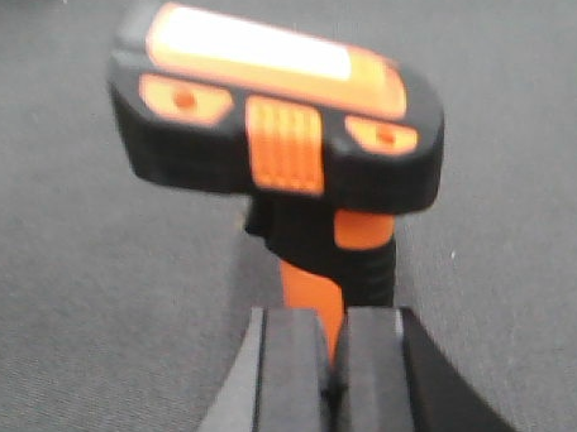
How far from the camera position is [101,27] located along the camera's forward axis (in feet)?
2.209

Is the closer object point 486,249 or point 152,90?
point 152,90

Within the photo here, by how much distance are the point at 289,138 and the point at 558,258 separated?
24.4cm

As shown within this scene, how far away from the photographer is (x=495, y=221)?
402mm

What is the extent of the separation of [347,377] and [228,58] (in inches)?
5.68

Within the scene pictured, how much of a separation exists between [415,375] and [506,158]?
1.292ft

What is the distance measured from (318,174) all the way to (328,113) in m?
0.021

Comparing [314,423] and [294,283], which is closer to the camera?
[314,423]

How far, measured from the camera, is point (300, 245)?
0.242 meters

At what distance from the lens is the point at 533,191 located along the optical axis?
42.4 centimetres

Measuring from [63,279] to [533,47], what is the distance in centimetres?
46.7

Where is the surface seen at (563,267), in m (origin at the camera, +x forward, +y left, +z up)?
(0.367, -0.164, -0.031)

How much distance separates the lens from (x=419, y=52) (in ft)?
1.939

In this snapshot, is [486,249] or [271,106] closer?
[271,106]

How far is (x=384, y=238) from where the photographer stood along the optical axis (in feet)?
0.797

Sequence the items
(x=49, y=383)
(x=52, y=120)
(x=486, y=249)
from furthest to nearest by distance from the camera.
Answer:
1. (x=52, y=120)
2. (x=486, y=249)
3. (x=49, y=383)

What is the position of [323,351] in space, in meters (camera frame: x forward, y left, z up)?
(0.099, -0.006, -0.021)

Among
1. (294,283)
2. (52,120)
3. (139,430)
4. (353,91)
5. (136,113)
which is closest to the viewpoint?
(136,113)

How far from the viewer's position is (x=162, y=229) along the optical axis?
41.8 cm

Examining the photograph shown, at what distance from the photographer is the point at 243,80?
0.208 meters

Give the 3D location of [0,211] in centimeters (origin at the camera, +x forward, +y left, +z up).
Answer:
(44.4, 19.4, 0.4)

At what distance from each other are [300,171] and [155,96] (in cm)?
5.1

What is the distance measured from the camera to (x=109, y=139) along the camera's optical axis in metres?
0.506
